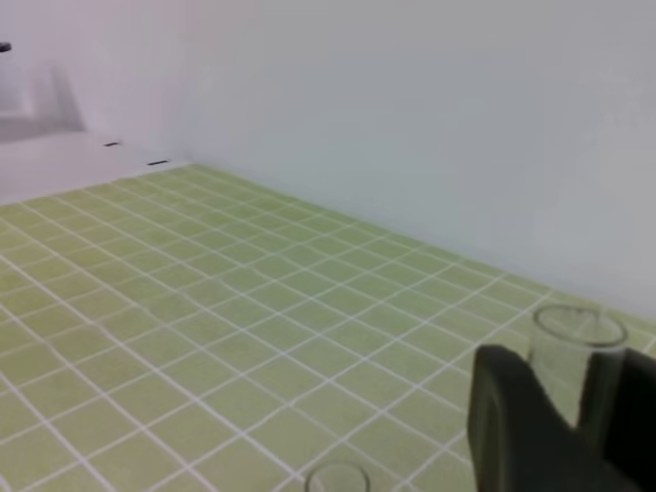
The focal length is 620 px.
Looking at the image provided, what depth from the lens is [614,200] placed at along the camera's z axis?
1.736 feet

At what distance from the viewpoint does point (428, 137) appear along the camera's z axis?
25.05 inches

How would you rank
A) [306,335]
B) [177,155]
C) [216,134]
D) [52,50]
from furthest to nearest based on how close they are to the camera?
[52,50] → [177,155] → [216,134] → [306,335]

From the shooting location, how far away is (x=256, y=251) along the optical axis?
62.8cm

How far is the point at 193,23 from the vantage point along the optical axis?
839 mm

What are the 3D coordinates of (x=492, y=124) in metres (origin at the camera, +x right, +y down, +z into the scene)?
(0.163, -0.130, 0.584)

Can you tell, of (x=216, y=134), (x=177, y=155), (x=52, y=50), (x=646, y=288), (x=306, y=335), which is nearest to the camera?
(x=306, y=335)

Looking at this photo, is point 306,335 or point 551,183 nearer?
point 306,335

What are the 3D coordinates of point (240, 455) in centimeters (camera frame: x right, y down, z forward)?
(-4.4, 11.1, 36.1)

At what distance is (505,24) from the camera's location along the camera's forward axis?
54.7 centimetres

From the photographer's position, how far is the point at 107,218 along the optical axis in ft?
2.296

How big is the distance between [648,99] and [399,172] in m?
0.253

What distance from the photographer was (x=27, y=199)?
756 mm

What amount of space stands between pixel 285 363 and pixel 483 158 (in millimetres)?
294

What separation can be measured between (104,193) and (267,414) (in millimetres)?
486

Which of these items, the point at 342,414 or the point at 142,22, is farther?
the point at 142,22

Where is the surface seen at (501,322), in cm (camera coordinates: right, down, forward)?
(15.2, 4.9, 51.6)

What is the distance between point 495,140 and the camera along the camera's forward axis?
0.587 metres

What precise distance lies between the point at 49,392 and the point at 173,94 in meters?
0.609

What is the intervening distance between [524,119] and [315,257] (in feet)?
0.760

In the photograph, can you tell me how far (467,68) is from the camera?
58.4 cm

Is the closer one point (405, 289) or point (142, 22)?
point (405, 289)

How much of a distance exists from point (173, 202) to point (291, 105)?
0.185m
